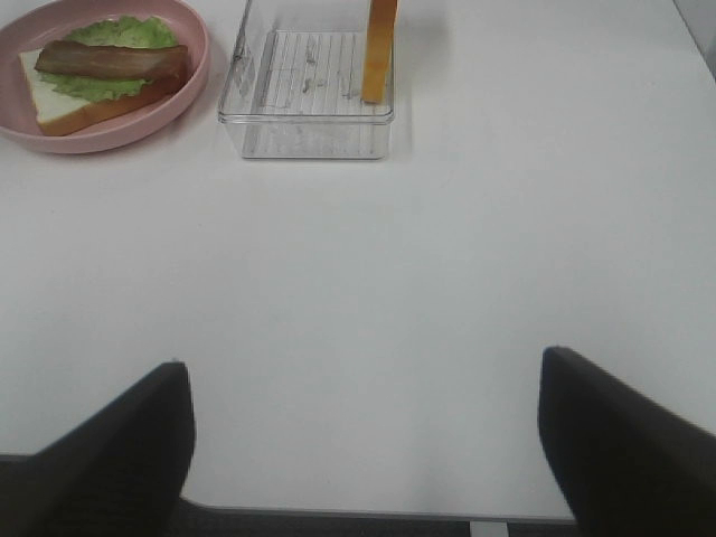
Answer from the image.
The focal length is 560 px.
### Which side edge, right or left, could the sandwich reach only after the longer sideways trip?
right

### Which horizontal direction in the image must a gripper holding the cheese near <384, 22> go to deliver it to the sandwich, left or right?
left

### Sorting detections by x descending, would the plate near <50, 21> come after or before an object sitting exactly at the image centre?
after

